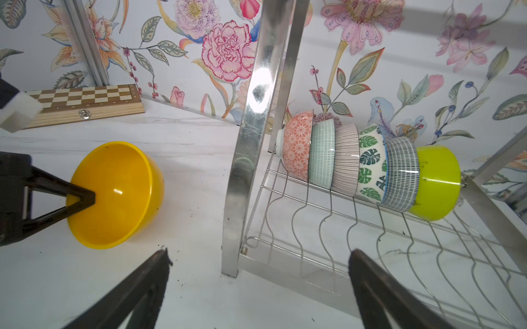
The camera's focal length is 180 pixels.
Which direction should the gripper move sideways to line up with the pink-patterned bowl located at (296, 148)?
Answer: Right
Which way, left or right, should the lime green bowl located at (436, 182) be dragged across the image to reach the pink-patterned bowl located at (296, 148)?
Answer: Left
